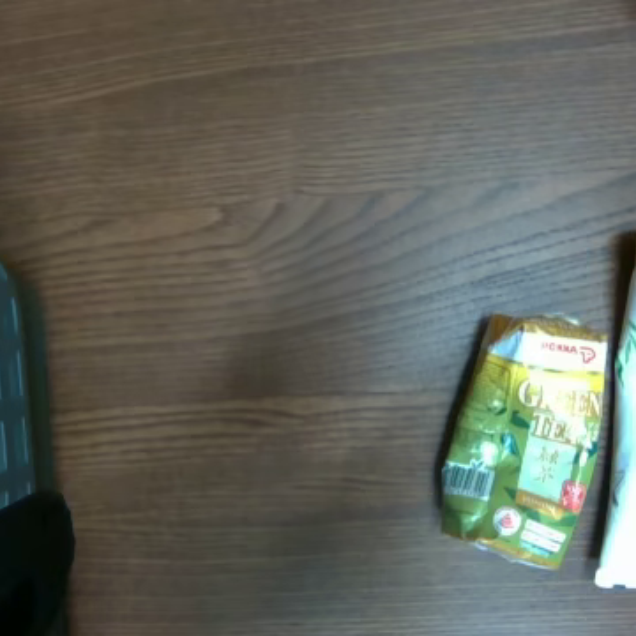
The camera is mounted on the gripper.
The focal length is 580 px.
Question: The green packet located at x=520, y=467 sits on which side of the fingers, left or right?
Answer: right

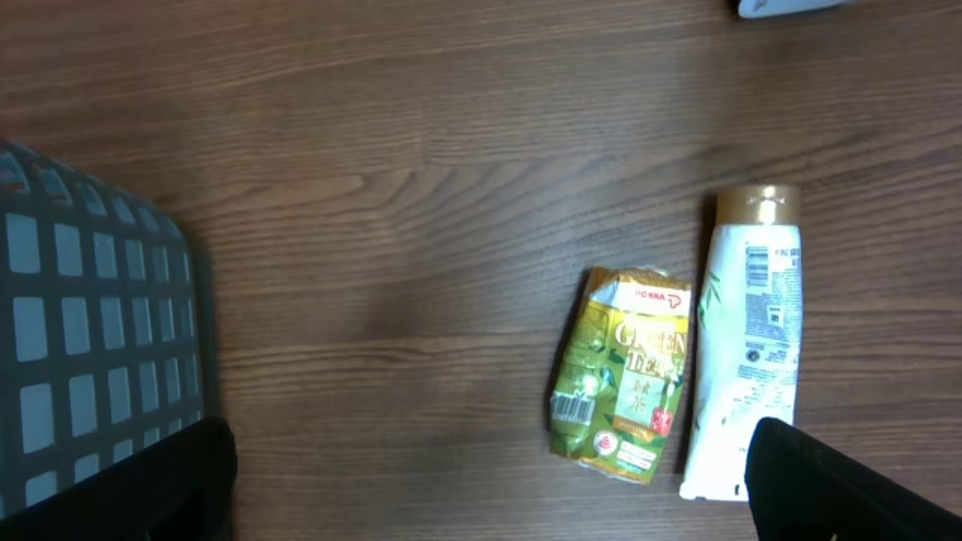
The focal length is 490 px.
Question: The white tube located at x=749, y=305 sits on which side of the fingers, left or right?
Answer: right

